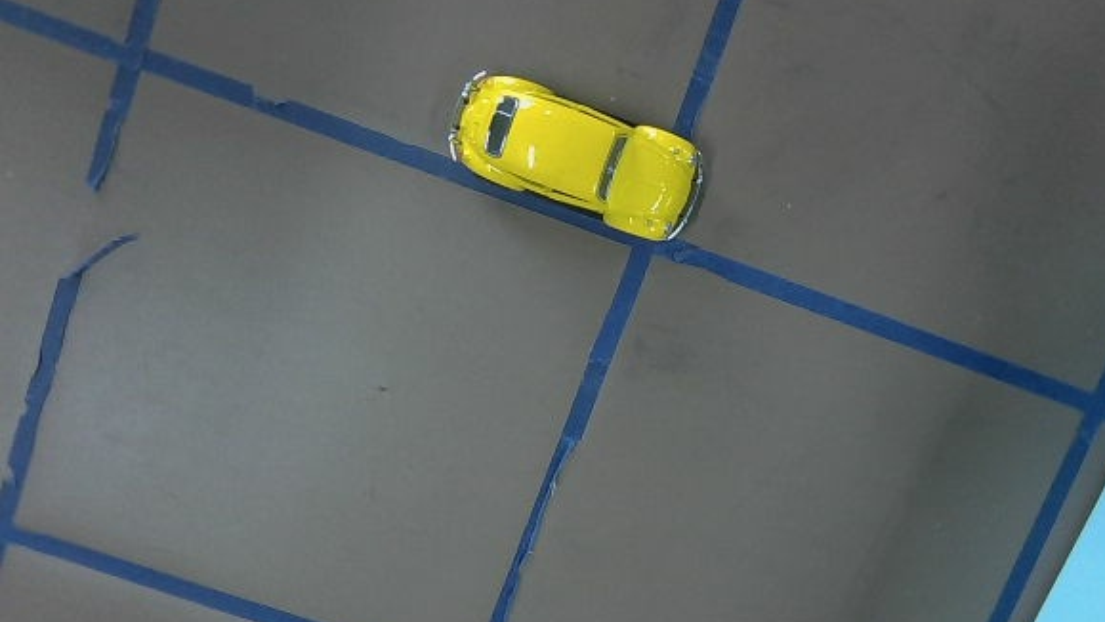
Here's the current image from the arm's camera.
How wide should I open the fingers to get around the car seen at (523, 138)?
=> My estimate is 4.3 centimeters.
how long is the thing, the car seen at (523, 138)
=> About 11.4 centimeters, I think.
